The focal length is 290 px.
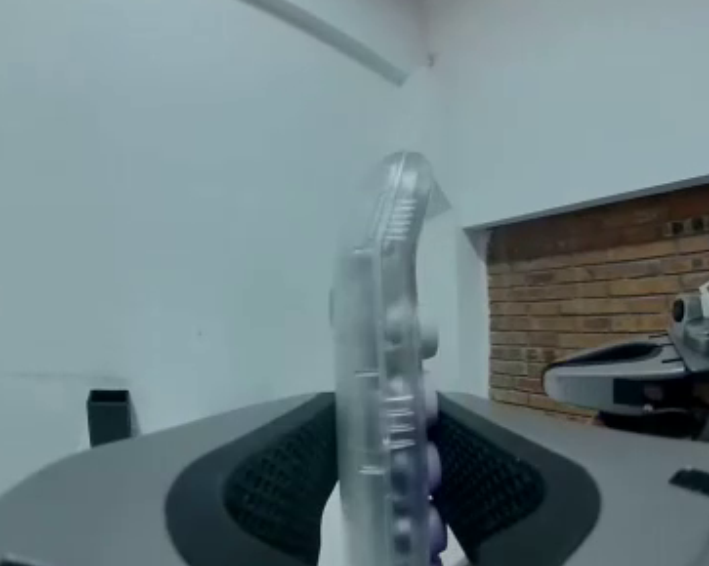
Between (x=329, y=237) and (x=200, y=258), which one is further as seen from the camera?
(x=329, y=237)

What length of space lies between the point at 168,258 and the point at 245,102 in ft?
1.809

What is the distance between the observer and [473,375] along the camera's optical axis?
120.2 centimetres

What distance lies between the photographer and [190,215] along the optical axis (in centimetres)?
74.7

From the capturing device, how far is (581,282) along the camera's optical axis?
3.151ft

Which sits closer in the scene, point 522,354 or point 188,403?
point 188,403

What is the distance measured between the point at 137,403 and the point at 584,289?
148.4 cm

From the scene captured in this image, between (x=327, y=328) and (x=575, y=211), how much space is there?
41.92 inches

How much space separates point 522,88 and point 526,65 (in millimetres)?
127

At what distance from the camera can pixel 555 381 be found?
193mm

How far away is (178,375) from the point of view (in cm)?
71.4

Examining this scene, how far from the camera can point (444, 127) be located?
1216 mm

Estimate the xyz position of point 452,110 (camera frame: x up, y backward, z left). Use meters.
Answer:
(0.856, -1.262, -0.478)

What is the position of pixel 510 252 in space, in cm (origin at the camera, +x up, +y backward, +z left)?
(12.6, -119.9, -69.4)

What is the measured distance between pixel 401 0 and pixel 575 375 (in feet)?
6.703

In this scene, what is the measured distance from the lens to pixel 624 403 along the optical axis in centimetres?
14.9

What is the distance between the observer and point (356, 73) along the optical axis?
3.700ft

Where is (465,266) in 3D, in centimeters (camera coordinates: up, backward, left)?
(6.7, -121.8, -48.1)

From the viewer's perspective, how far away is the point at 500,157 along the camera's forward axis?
3.521 feet

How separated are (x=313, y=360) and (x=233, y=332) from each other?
27.3 centimetres

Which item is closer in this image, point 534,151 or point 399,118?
point 534,151
